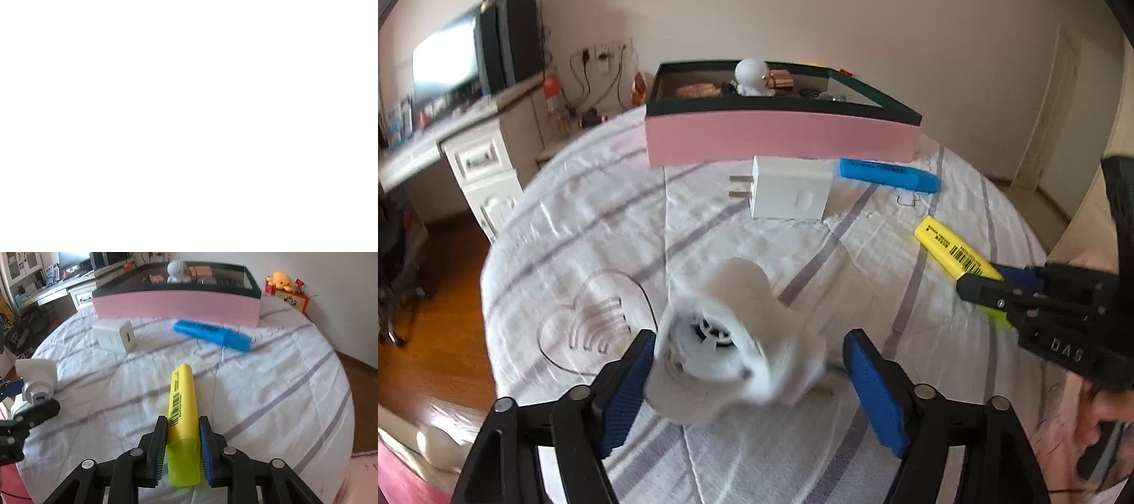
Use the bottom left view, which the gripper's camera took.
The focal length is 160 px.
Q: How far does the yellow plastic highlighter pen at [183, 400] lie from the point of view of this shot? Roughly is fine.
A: Depth: 5 inches.
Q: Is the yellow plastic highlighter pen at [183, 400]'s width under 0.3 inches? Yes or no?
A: No.
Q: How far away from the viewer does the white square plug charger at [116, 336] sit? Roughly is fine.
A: 7 inches or so.
